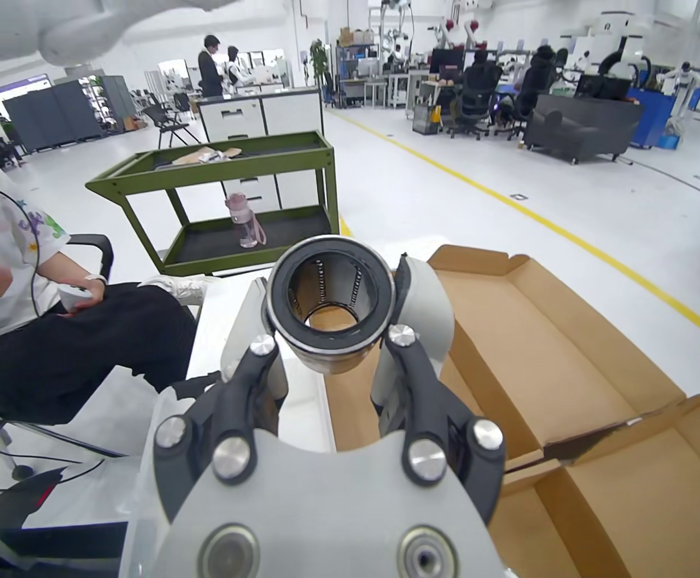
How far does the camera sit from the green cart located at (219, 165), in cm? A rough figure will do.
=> 72 centimeters
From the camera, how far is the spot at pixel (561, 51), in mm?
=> 2694 millimeters
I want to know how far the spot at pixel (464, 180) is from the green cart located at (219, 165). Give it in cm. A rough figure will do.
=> 227 centimeters
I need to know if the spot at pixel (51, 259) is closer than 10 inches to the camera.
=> no
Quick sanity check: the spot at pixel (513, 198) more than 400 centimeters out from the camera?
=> no
